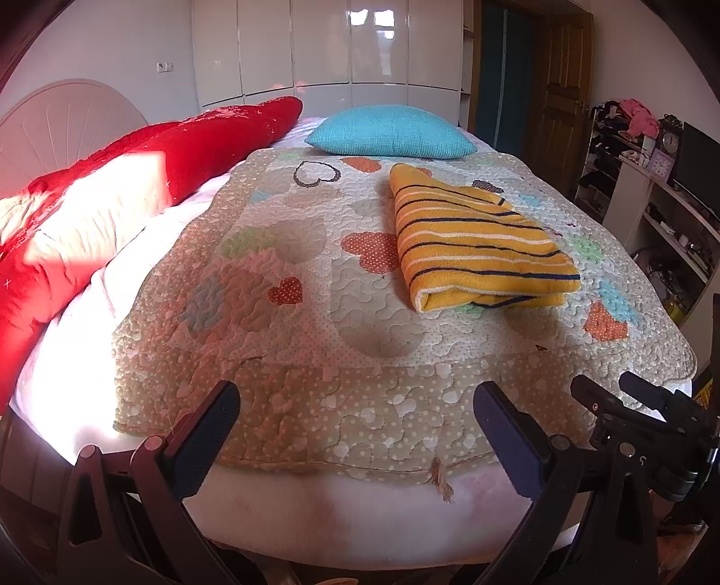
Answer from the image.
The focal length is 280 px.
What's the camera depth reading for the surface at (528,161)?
242.3cm
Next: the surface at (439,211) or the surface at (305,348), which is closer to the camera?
the surface at (305,348)
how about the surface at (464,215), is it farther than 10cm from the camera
yes
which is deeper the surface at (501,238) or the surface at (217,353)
the surface at (501,238)
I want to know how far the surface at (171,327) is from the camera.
25.6cm
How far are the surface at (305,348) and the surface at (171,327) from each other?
16.1cm
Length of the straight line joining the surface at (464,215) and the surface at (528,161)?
317.6cm
